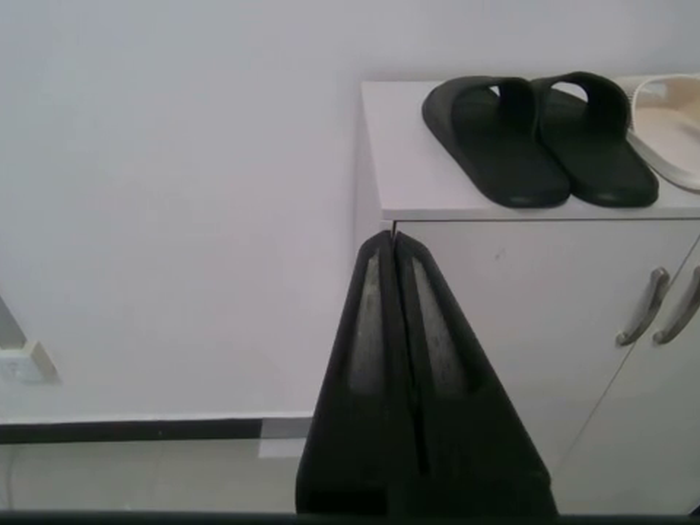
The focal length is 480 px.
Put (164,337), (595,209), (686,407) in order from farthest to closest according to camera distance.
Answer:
(164,337), (686,407), (595,209)

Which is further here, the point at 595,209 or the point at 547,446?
the point at 547,446

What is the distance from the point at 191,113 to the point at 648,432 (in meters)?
0.605

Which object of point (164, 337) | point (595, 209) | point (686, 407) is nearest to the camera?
point (595, 209)

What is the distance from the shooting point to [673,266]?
35.5cm

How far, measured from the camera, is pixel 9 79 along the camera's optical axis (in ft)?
1.584

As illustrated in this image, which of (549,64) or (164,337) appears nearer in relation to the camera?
(549,64)

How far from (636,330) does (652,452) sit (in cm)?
25.4

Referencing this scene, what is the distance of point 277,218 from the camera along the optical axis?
60.0 centimetres

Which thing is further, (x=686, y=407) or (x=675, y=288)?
(x=686, y=407)

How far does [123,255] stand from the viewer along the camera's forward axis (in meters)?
0.620

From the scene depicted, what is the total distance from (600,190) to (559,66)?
0.272 m

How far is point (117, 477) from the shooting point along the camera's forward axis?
826 millimetres

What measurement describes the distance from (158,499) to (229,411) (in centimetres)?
18.0

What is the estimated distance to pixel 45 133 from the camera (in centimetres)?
51.7

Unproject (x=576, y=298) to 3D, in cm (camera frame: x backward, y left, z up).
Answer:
(-36.6, -17.5, -2.8)

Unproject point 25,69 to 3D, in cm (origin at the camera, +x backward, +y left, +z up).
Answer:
(-47.8, 32.9, 19.6)

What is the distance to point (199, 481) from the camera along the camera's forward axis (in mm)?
827

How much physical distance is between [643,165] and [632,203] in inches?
1.72

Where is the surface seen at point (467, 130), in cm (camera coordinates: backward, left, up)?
(-36.5, -8.9, 10.1)

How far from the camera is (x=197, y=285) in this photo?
659 millimetres

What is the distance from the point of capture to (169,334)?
714 millimetres

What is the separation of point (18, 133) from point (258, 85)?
26.9 centimetres
